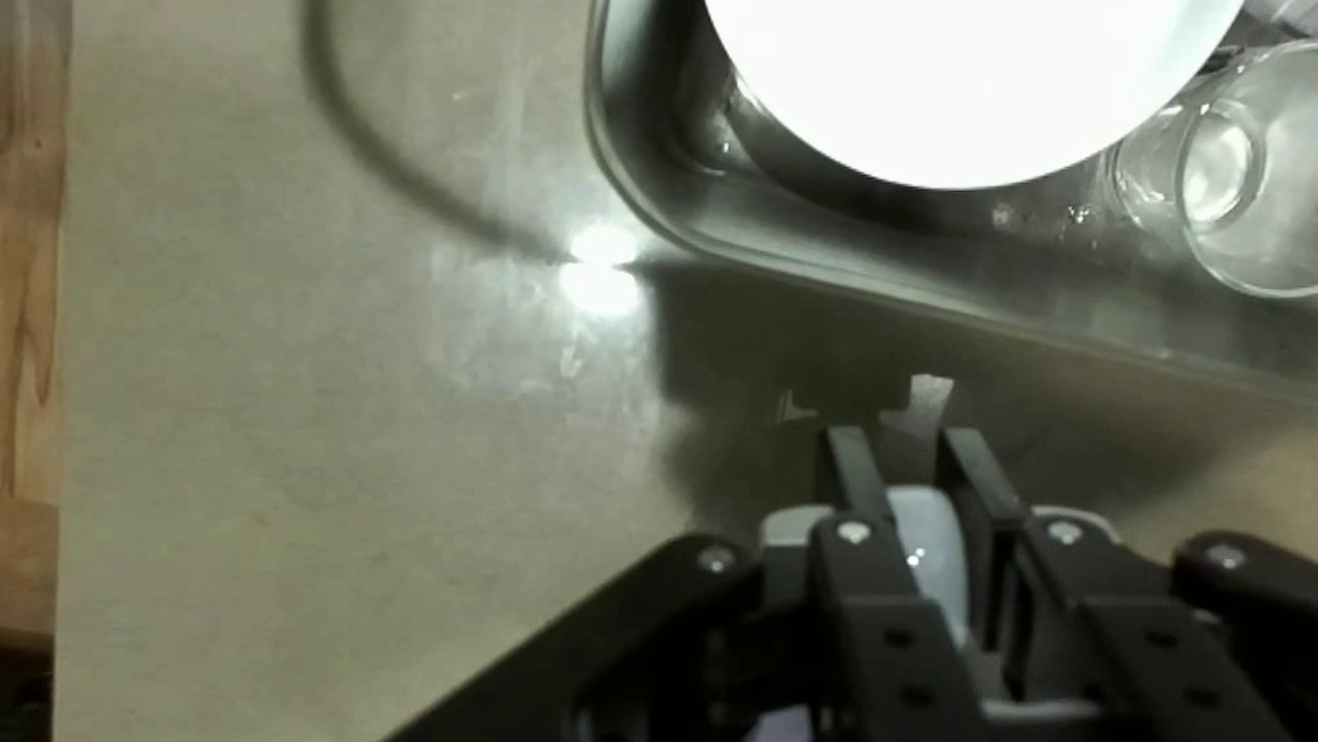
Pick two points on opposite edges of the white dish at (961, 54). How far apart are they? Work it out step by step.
Physical span ~ 13.6 cm
Opposite edges: (730, 58), (1206, 58)
Apparent span = 1206 - 730 = 476 px
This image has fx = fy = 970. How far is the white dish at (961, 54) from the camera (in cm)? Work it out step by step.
Distance = focal length * physical span / apparent span = 970 * 13.6 / 476 = 27.7 cm
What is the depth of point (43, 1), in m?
1.051
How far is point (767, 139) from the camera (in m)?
0.352
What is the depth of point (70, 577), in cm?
21.8
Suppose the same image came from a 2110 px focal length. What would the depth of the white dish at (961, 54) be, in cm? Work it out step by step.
Distance = focal length * physical span / apparent span = 2110 * 13.6 / 476 = 60.3 cm
